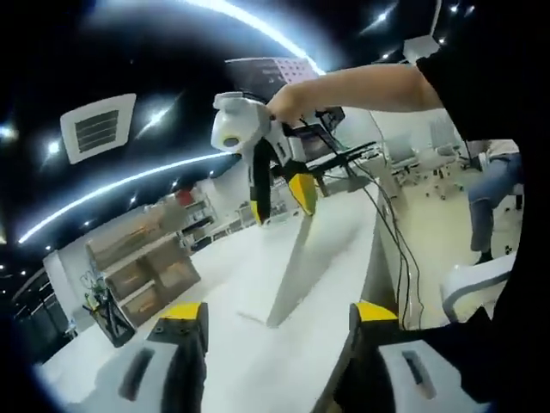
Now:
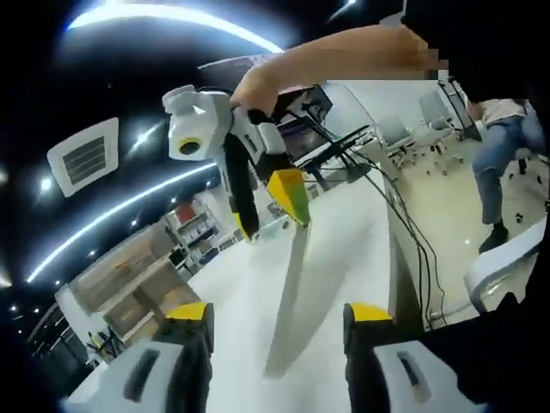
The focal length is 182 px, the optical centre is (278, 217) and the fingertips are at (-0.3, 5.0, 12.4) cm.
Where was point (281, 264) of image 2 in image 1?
[286, 247]
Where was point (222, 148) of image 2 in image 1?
[253, 147]
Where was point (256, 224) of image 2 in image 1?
[268, 213]
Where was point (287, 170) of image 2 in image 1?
[305, 175]
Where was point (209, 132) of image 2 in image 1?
[248, 134]
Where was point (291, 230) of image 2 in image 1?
[299, 219]
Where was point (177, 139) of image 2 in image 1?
[222, 134]
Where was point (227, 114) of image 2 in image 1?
[265, 122]
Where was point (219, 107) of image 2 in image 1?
[261, 116]
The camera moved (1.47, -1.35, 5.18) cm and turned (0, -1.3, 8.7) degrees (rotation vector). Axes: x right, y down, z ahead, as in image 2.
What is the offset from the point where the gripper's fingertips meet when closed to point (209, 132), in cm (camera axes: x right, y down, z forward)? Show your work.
Match in image 1: (248, 134)
Lens distortion: too large to triangulate
Depth ≈ 15.9 cm
Right of the camera ≈ -7.0 cm
Down from the camera ≈ -8.6 cm
Offset = (right, down, depth) − fingertips = (-7.0, -8.6, 15.9) − (-0.3, 5.0, 12.4) = (-6.7, -13.6, 3.5) cm
Would closing now pinch that exact spot? no
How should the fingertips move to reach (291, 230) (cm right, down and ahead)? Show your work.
Match in image 1: (299, 219)
Lens distortion: small
With the camera's turn undone = (299, 219) rotated by (0, 1.3, -8.7) degrees = (303, 215)
Parallax in y = 215 − 230 = -15 px
Pixels from centre = 215 − 217 = -2 px
Depth = (focal length × move down − pixels from centre × move ahead) ÷ parallax = (182 × (-1.35) − (-2) × 5.18) ÷ (-15) = (-245.7 − (-10.36)) ÷ (-15) = -235.34 ÷ (-15) = 15.7 cm
Right of the camera = (x − centre x) × depth ÷ focal length = (291 − 278) × 15.7 ÷ 182 = 1.1 cm
Down from the camera = (y − centre y) × depth ÷ focal length = (230 − 217) × 15.7 ÷ 182 = 1.1 cm
Offset = (right, down, depth) − fingertips = (1.1, 1.1, 15.7) − (-0.3, 5.0, 12.4) = (1.4, -3.9, 3.3) cm
Would closing now pinch that exact spot? no
